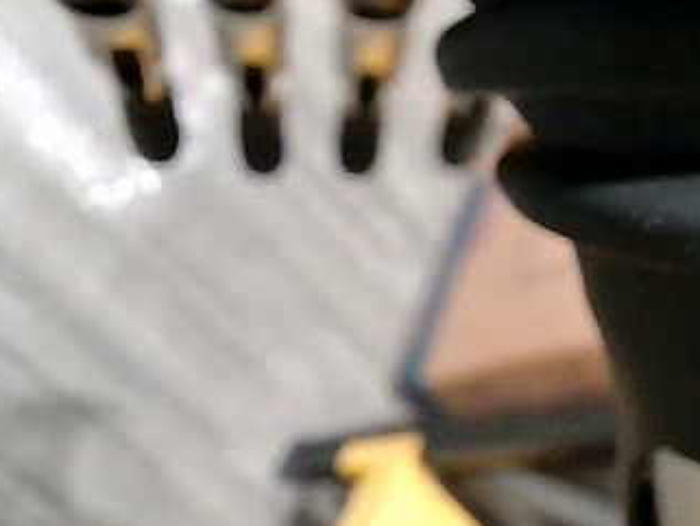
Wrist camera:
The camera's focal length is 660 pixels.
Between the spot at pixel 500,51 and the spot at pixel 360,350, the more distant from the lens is the spot at pixel 360,350.
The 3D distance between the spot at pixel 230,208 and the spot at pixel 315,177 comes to 0.140 m.
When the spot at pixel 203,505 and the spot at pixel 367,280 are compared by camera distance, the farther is the spot at pixel 367,280.
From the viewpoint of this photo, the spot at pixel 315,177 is 0.841 m away.
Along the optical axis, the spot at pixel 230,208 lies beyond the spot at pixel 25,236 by 0.152 m.
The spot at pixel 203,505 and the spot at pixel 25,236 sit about 0.310 m from each other.
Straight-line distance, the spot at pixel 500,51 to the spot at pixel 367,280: 0.785 m.
